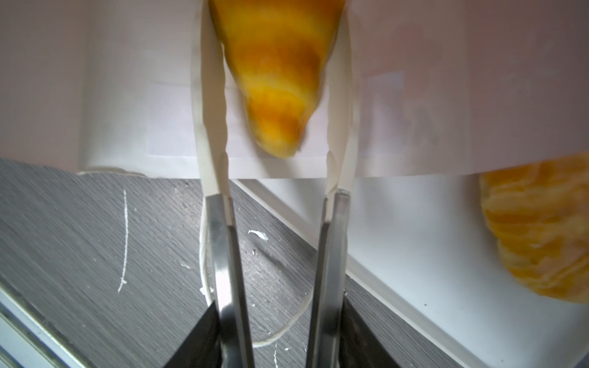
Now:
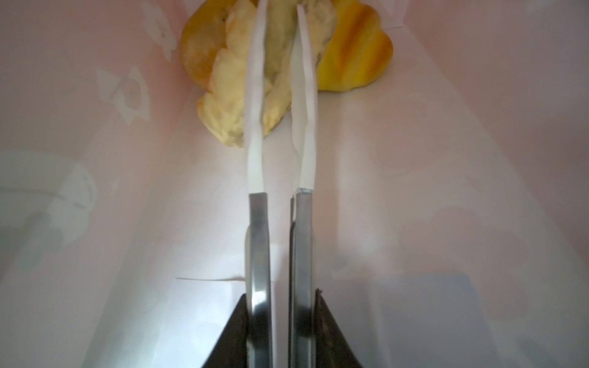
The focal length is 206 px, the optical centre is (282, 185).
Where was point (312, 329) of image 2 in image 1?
on the gripper
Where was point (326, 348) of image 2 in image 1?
on the gripper
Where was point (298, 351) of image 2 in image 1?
on the gripper
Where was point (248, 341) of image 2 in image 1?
on the gripper
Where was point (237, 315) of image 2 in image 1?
on the gripper
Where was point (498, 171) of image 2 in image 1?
out of view
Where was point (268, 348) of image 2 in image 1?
on the gripper
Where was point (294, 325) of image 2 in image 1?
on the gripper
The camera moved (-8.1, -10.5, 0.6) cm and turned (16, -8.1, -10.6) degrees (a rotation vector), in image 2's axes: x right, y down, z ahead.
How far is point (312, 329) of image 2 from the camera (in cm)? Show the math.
Match in image 1: it moves with the camera, so can't triangulate
Estimated depth ≈ 7.9 cm
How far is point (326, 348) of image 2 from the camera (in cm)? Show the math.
Match in image 1: it moves with the camera, so can't triangulate
Estimated depth ≈ 6.4 cm
